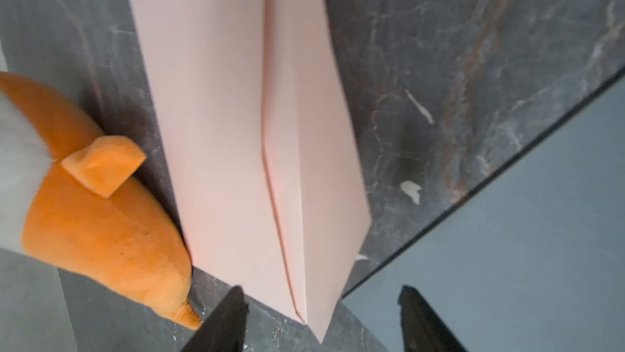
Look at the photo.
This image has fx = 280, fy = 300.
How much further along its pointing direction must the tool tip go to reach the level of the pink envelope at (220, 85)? 80 millimetres.
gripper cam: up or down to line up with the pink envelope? Up.
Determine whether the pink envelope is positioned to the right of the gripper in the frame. No.
